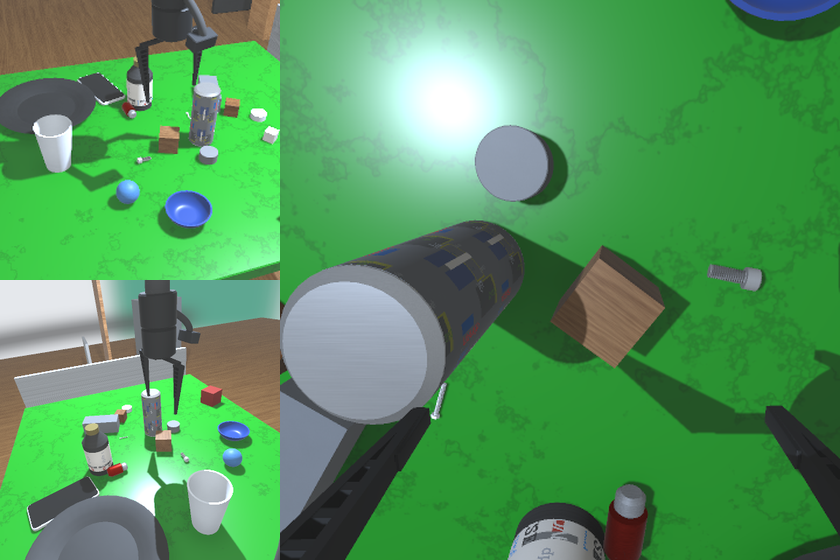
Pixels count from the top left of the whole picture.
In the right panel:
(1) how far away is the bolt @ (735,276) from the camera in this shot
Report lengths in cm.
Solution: 25.1
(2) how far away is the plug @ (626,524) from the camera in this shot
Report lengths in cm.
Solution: 27.9
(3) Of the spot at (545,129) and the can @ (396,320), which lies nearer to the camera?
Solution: can @ (396,320)
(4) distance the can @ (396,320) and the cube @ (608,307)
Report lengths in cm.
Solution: 11.4
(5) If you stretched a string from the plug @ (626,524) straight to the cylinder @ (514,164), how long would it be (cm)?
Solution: 21.8
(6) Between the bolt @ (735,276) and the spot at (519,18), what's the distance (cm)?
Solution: 17.7
